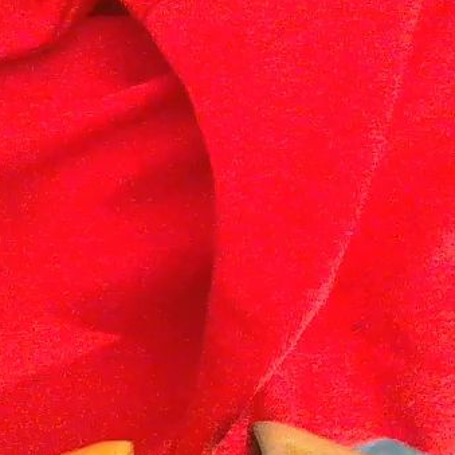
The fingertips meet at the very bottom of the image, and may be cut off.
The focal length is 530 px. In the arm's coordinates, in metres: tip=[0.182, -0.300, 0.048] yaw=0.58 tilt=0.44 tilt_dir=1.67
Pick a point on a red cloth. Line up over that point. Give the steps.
Red cloth: pixel (348, 136)
Going straight down, the gripper lands at: (165, 402)
Error right in the image: about 0.035 m
Error up in the image: about 0.057 m
Image right, in the arm's axes = (cos(yaw), sin(yaw)) = (cos(0.58), sin(0.58)) = (0.836, 0.548)
Image up, in the arm's axes = (-sin(yaw), cos(yaw)) = (-0.548, 0.836)
Move = error right * image right + error up * image up = 0.035 * (0.836, 0.548) + 0.057 * (-0.548, 0.836) = (-0.002, 0.067) m
New position = tip + move = (0.182, -0.300) + (-0.002, 0.067) = (0.180, -0.233) m
Length of the move = sqrt((-0.002)^2 + 0.067^2) = 0.067 m
Lined up before the move (within 0.02 m)? 0.067 >= 0.02, so no
